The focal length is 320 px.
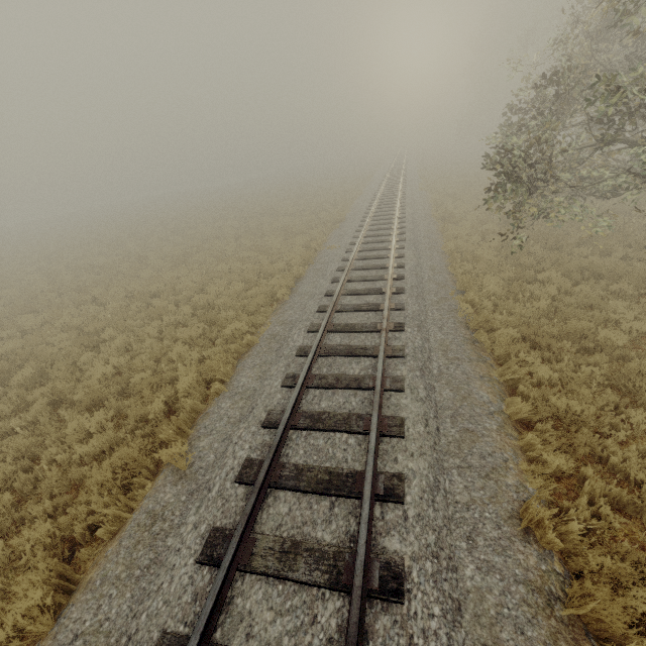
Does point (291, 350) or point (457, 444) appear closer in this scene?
point (457, 444)

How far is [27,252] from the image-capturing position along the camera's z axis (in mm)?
26562

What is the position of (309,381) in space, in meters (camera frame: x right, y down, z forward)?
(-0.28, 1.20, 6.68)

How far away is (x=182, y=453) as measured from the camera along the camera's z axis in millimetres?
5270

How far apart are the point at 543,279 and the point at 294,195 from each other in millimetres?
29144

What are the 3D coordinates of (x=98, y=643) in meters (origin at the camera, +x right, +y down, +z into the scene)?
(-2.49, 3.55, 3.58)

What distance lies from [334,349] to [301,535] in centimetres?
405

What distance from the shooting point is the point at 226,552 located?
3850 millimetres

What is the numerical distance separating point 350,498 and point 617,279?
414 inches

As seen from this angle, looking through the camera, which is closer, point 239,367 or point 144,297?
point 239,367

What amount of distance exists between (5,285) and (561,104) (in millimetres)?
25986

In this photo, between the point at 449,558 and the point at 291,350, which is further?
the point at 291,350

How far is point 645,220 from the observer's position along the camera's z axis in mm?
13094

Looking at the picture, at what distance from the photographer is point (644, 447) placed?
16.4 feet

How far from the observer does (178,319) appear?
11406mm

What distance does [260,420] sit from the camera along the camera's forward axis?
19.6 ft

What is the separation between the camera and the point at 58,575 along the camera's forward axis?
4.40m

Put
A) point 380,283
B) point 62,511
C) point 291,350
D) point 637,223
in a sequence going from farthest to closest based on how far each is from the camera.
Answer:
point 637,223 > point 380,283 > point 291,350 > point 62,511

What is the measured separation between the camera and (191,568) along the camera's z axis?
13.0 feet

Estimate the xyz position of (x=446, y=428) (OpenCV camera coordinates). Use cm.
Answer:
(208, 177, 543)

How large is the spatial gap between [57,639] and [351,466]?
3936mm

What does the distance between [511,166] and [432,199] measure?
44.6ft

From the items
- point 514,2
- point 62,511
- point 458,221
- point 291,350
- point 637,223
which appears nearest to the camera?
point 62,511
